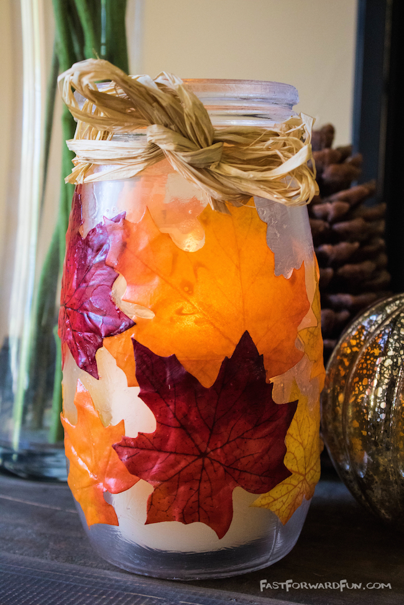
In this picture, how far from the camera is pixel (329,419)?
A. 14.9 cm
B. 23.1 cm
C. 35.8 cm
C.
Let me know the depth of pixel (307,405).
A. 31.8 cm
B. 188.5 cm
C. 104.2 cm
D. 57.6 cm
A.
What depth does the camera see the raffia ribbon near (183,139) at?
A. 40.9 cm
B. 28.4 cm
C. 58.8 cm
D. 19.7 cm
B.
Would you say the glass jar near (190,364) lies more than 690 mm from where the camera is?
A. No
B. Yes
A.
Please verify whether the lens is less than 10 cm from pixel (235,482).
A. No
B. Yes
A.
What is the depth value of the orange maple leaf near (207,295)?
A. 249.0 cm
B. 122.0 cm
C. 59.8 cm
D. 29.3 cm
D.
